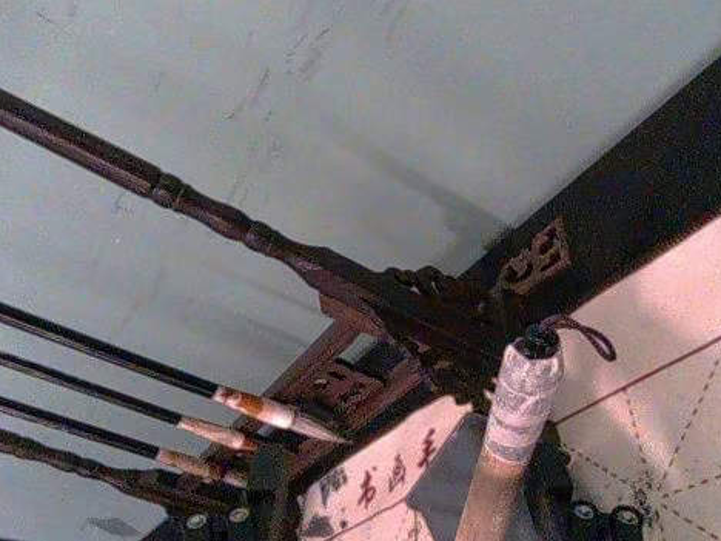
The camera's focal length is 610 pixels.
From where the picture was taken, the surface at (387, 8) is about 30 centimetres away.
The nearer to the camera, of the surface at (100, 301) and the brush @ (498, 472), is the brush @ (498, 472).
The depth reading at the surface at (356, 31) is 31 centimetres.
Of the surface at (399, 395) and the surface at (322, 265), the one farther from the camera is the surface at (399, 395).
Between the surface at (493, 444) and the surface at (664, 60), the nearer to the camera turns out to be the surface at (493, 444).
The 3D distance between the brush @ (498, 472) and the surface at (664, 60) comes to 25 centimetres.
